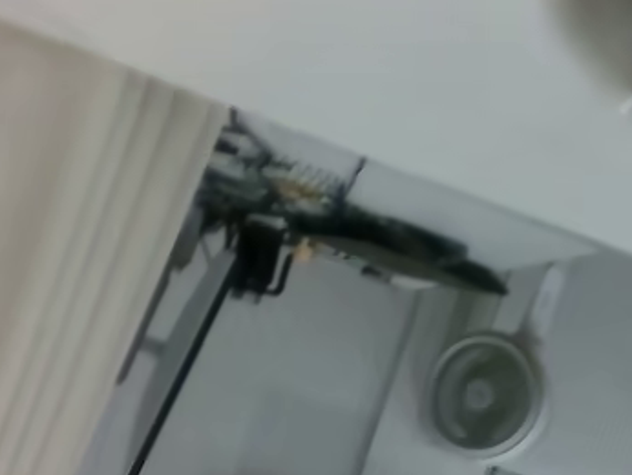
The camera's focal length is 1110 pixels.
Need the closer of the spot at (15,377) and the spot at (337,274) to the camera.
spot at (15,377)

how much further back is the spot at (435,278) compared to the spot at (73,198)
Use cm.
109

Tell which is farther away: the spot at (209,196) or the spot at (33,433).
spot at (209,196)

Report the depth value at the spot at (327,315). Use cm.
310

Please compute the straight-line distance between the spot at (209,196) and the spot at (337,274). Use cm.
119

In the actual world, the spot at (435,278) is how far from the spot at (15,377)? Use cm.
116

